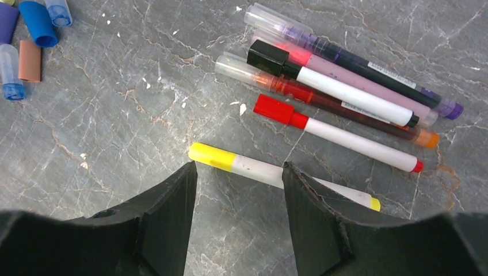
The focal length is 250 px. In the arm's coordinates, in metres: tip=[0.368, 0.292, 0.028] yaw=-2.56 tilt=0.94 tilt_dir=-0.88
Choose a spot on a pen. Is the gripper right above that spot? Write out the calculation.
Pen: pixel (275, 109)
Where the gripper would land: (242, 165)
Offset right in the image ≈ 0.021 m
Offset up in the image ≈ 0.035 m
Image right, in the arm's axes = (cos(yaw), sin(yaw)) = (cos(-2.56), sin(-2.56)) = (-0.836, -0.549)
Image up, in the arm's axes = (-sin(yaw), cos(yaw)) = (0.549, -0.836)
Move = offset right · image right + offset up · image up = 0.021 · (-0.836, -0.549) + 0.035 · (0.549, -0.836) = (0.002, -0.041) m
Goal = tip + move = (0.368, 0.292) + (0.002, -0.041) = (0.370, 0.251) m
Length of the move = √(0.002² + (-0.041)²) = 0.041 m
Lined up (within 0.02 m)? 0.041 ≥ 0.02, so no
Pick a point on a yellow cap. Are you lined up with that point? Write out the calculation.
Yellow cap: pixel (204, 153)
Where the gripper would land: (242, 165)
Offset right in the image ≈ -0.026 m
Offset up in the image ≈ 0.008 m
Image right, in the arm's axes = (cos(yaw), sin(yaw)) = (cos(-2.56), sin(-2.56)) = (-0.836, -0.549)
Image up, in the arm's axes = (-sin(yaw), cos(yaw)) = (0.549, -0.836)
Move = offset right · image right + offset up · image up = -0.026 · (-0.836, -0.549) + 0.008 · (0.549, -0.836) = (0.026, 0.008) m
Goal = tip + move = (0.368, 0.292) + (0.026, 0.008) = (0.394, 0.300) m
Length of the move = √(0.026² + 0.008²) = 0.027 m
Lined up (within 0.02 m)? 0.027 ≥ 0.02, so no
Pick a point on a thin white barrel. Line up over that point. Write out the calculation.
Thin white barrel: pixel (383, 108)
Where the gripper would land: (242, 165)
Offset right in the image ≈ 0.082 m
Offset up in the image ≈ 0.034 m
Image right, in the arm's axes = (cos(yaw), sin(yaw)) = (cos(-2.56), sin(-2.56)) = (-0.836, -0.549)
Image up, in the arm's axes = (-sin(yaw), cos(yaw)) = (0.549, -0.836)
Move = offset right · image right + offset up · image up = 0.082 · (-0.836, -0.549) + 0.034 · (0.549, -0.836) = (-0.050, -0.073) m
Goal = tip + move = (0.368, 0.292) + (-0.050, -0.073) = (0.318, 0.219) m
Length of the move = √((-0.050)² + (-0.073)²) = 0.088 m
Lined up before moving (within 0.02 m)? 0.088 ≥ 0.02, so no
